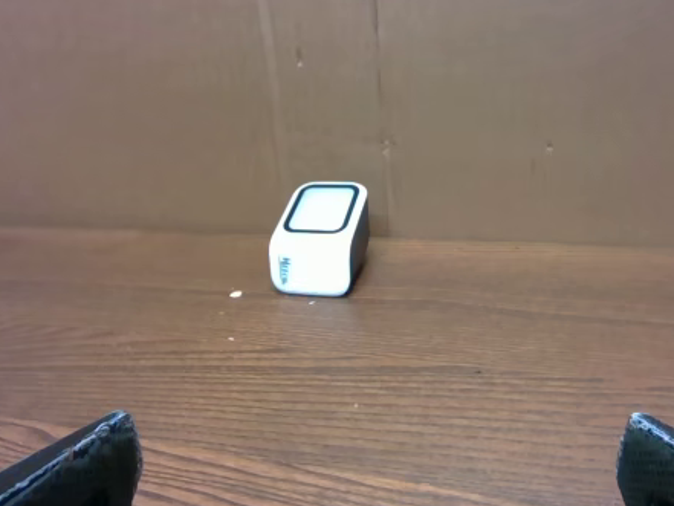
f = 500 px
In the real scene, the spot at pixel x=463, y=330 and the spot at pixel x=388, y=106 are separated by 30.0 centimeters, point to point.
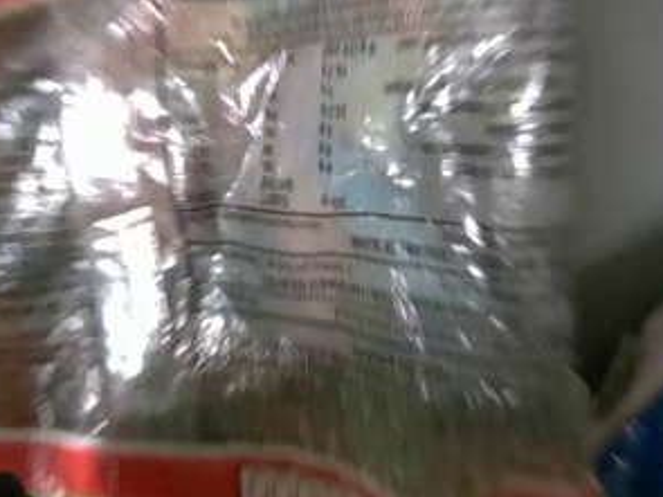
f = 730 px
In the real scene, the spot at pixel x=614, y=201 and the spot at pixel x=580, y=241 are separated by 0.9 centimeters, point to point.
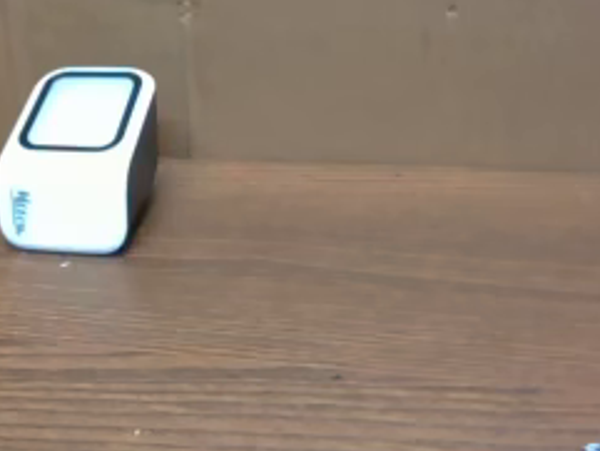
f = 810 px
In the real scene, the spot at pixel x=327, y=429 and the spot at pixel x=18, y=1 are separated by 43.8 centimeters, point to point.
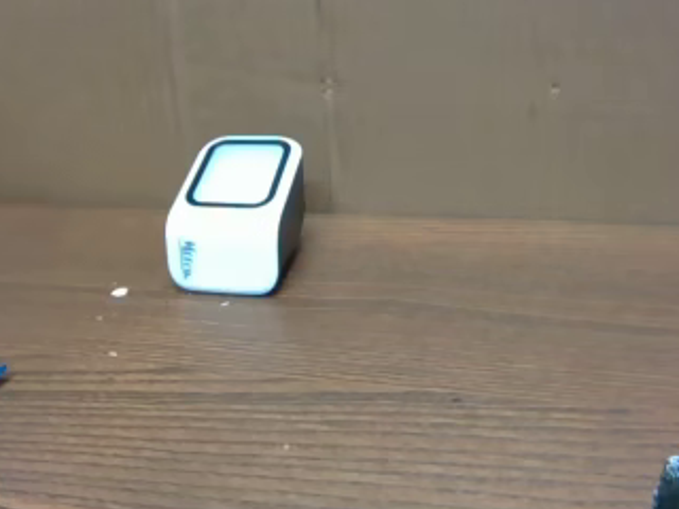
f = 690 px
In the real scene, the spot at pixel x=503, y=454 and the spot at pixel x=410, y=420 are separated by 5.4 centimeters, point to point.
